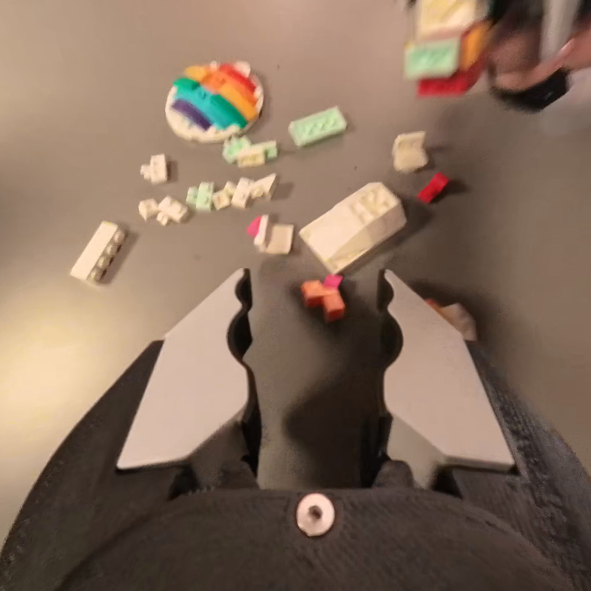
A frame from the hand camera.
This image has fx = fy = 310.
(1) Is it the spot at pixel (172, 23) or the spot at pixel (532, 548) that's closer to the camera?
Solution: spot at pixel (532, 548)
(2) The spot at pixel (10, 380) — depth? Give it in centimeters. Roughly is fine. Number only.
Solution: 17
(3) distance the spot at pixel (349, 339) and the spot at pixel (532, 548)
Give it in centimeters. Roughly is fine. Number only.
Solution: 11
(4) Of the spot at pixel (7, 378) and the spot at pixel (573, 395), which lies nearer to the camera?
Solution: spot at pixel (573, 395)
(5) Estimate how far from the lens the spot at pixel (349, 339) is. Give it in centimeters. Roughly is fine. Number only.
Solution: 15
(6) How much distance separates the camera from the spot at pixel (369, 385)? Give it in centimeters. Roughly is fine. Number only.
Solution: 15
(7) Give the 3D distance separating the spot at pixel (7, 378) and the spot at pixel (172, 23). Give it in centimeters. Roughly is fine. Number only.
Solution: 26
